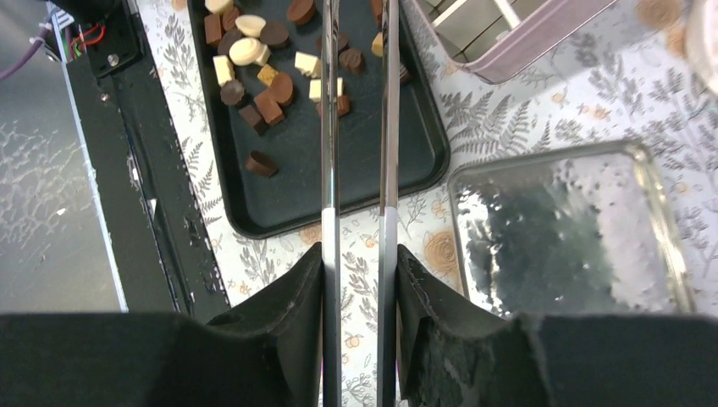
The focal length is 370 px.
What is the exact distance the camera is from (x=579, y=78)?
0.36m

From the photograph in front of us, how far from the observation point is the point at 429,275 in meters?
0.10

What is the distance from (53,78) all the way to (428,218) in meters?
0.54

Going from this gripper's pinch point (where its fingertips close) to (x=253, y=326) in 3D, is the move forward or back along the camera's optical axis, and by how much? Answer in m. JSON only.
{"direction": "back", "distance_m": 0.081}

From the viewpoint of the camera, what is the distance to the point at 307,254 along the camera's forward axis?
0.417 ft

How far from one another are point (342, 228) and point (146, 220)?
0.24 m

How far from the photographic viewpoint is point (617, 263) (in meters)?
0.33

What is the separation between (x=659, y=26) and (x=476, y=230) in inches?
10.56

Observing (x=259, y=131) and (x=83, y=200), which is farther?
(x=83, y=200)

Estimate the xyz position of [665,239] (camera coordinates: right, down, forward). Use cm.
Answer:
(27.1, 2.8, 32.5)

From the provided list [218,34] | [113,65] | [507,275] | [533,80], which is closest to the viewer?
[507,275]

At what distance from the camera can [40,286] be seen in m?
0.45

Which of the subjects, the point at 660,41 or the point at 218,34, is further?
the point at 218,34

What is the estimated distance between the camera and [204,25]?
0.44 m

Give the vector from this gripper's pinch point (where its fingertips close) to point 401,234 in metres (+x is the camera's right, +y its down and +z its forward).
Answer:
(0.041, 0.009, 0.224)

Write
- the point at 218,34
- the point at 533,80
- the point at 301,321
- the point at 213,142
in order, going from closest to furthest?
1. the point at 301,321
2. the point at 533,80
3. the point at 213,142
4. the point at 218,34

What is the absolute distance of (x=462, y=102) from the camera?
382 mm

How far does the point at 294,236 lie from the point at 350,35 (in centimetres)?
23.7

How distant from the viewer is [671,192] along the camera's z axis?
33.1 centimetres

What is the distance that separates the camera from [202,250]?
414mm

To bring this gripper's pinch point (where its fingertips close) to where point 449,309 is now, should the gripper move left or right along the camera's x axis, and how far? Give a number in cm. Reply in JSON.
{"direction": "right", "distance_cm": 2.0}

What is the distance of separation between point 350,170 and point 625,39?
304 mm

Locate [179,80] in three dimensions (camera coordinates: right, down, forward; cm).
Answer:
(-23.1, -16.0, 45.8)

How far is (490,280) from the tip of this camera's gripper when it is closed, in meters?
0.24

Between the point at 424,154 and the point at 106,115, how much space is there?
0.41 meters

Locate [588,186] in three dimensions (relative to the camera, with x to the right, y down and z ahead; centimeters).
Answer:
(21.4, -2.0, 34.3)

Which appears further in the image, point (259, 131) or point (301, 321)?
point (259, 131)
